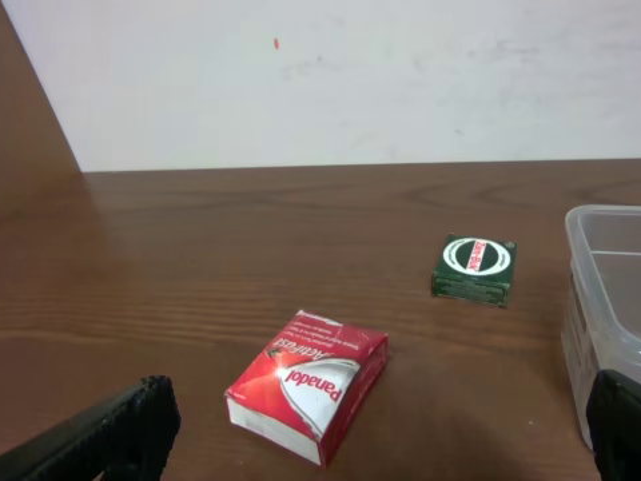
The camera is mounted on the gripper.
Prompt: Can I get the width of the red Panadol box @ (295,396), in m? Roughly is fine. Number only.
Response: 0.07

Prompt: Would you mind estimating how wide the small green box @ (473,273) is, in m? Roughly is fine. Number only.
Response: 0.06

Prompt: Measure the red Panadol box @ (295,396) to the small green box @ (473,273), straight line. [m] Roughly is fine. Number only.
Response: 0.17

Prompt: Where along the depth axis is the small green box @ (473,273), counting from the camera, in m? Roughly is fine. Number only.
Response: 0.35

